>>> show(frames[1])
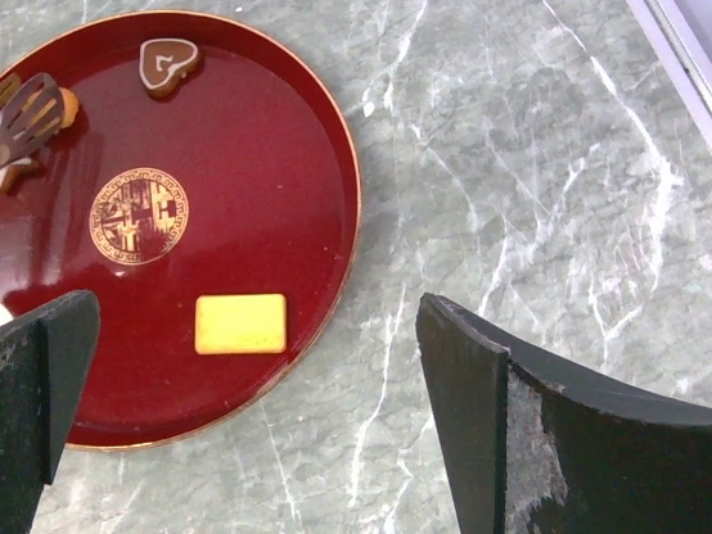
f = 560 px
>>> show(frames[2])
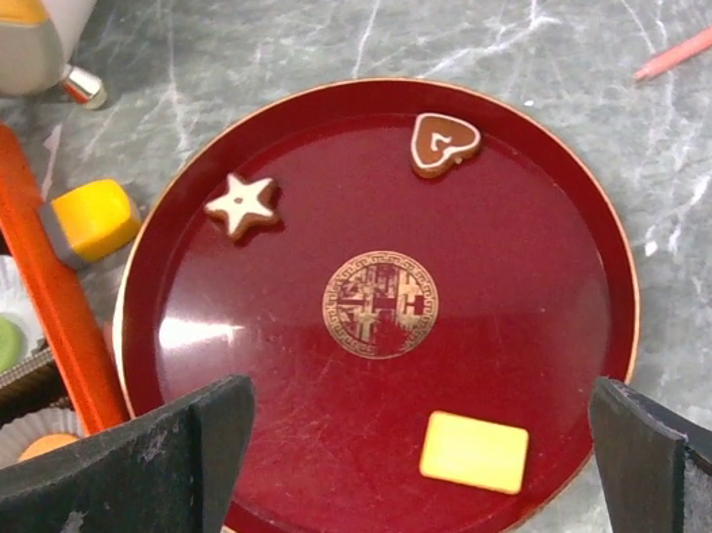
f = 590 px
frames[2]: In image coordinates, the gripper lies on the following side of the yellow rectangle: left.
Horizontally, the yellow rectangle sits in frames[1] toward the left.
